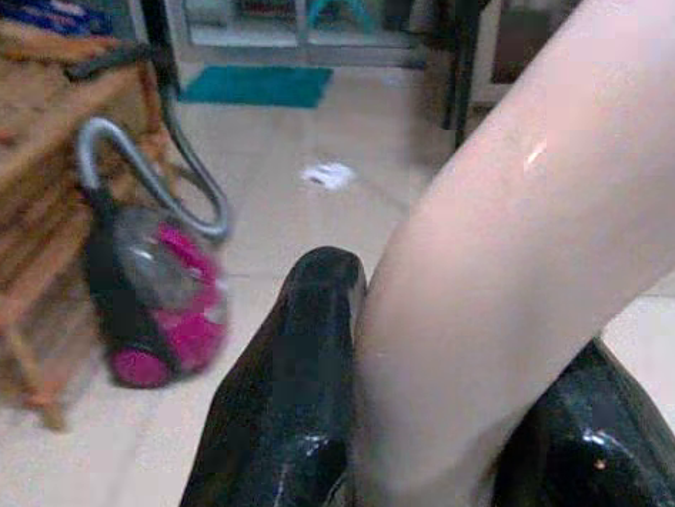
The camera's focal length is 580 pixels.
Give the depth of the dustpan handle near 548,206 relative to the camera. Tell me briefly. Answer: I'd say 5.6 cm.
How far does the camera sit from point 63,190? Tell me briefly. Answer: Its depth is about 98.4 cm.
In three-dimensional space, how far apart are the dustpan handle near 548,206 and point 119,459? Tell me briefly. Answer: approx 99.8 cm
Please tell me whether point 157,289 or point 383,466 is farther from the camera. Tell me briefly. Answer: Point 157,289 lies farther out.
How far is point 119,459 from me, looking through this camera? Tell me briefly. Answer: The camera is 93.1 cm from point 119,459.
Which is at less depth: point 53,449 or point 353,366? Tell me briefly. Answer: Point 353,366 is the nearer one.
